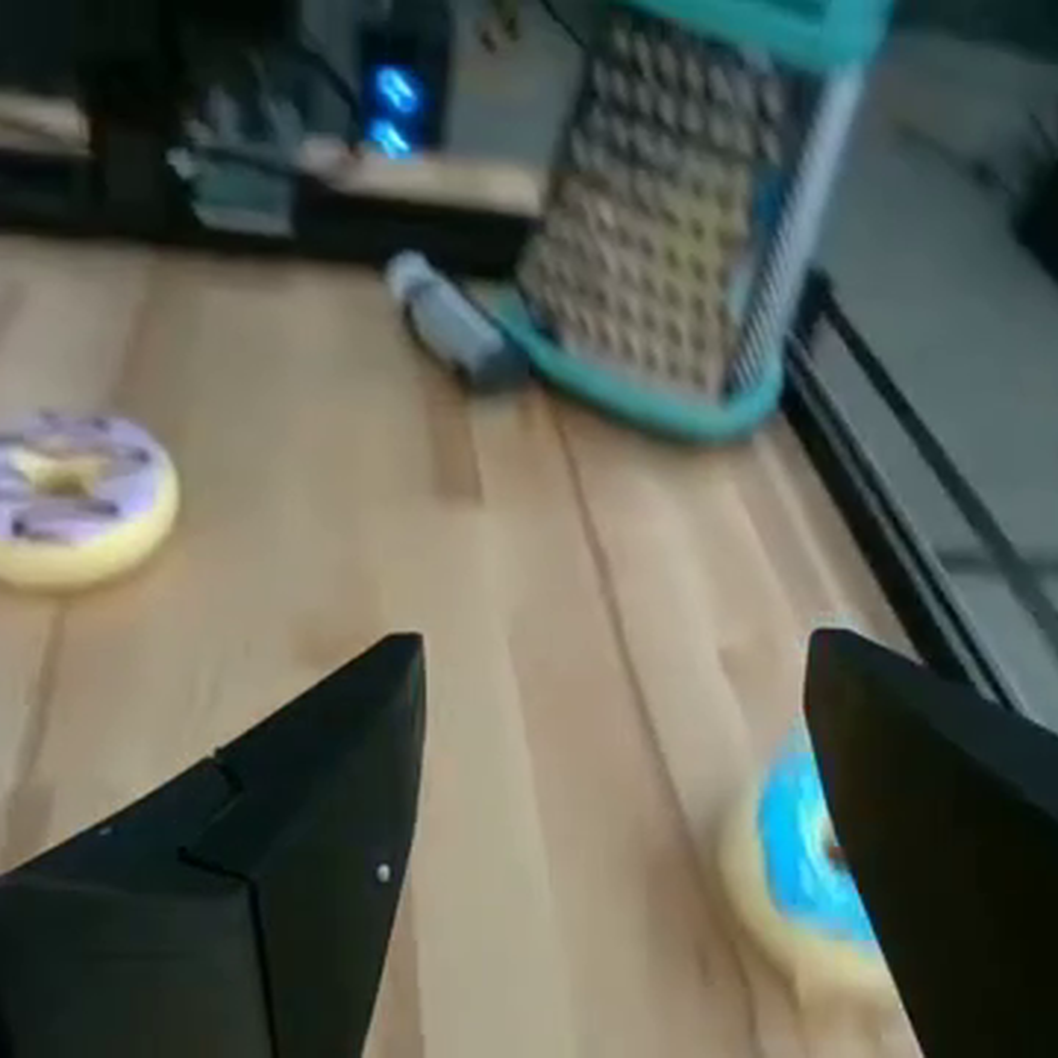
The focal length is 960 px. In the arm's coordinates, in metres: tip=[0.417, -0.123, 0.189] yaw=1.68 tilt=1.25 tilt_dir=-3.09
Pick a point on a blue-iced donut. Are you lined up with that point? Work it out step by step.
Blue-iced donut: pixel (797, 906)
Going straight down, the gripper lands: below the picture
Offset right in the picture ≈ 0.097 m
Offset up in the picture ≈ 0.076 m
Picture right, in the arm's axes = (cos(yaw), sin(yaw)) = (cos(1.68), sin(1.68)) = (-0.109, 0.994)
Picture up, in the arm's axes = (-sin(yaw), cos(yaw)) = (-0.994, -0.109)
Move = offset right × picture right + offset up × picture up = 0.097 × (-0.109, 0.994) + 0.076 × (-0.994, -0.109) = (-0.086, 0.088) m
Goal = tip + move = (0.417, -0.123) + (-0.086, 0.088) = (0.331, -0.035) m
Length of the move = √((-0.086)² + 0.088²) = 0.123 m
Lined up (within 0.02 m)? 0.123 ≥ 0.02, so no
